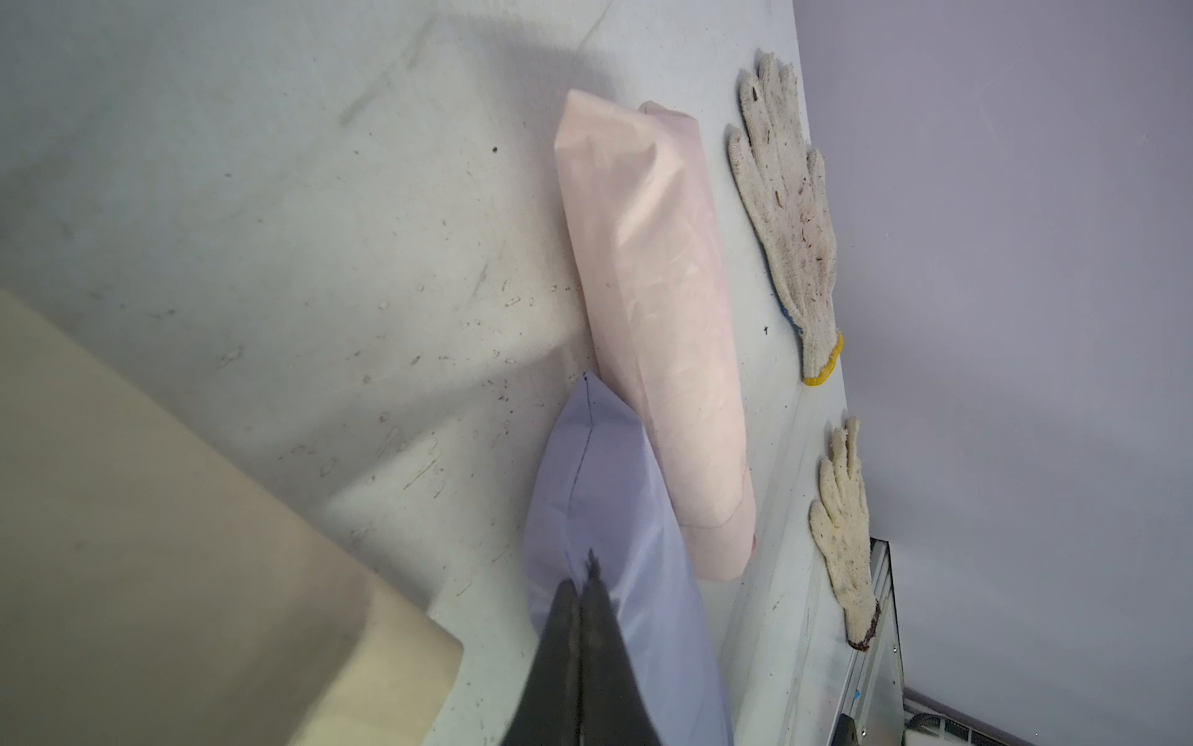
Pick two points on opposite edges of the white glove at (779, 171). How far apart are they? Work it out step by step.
Physical size ≈ 22.4 cm
Endpoints: (746, 74), (840, 348)
Apparent size = √((840 - 746)² + (348 - 74)²) = 290 px
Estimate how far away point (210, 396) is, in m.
0.091
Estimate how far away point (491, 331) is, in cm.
13.8
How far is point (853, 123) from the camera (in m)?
0.380
